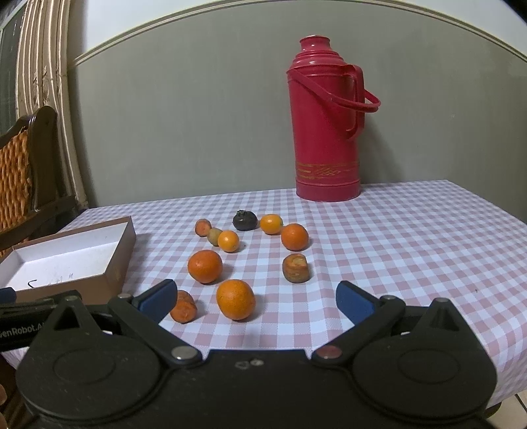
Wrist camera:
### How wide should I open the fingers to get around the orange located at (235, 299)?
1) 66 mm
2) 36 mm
2

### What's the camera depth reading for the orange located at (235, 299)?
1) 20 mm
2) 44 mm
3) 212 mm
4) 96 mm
3

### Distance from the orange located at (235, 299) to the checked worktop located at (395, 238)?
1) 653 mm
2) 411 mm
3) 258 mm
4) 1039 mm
3

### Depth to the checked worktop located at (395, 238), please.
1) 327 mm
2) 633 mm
1

